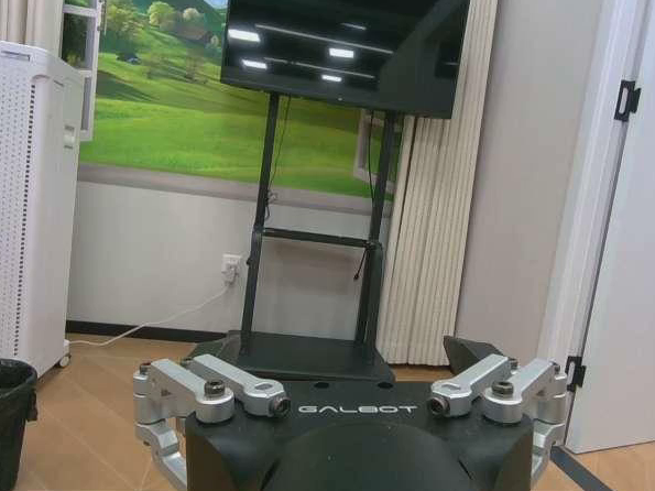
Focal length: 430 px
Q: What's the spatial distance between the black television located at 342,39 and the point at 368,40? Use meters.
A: 0.1 meters
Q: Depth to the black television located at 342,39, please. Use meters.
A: 1.7 meters
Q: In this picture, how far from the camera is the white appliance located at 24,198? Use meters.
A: 1.2 meters
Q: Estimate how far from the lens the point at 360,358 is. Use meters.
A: 1.9 meters
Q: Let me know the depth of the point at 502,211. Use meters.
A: 1.8 meters
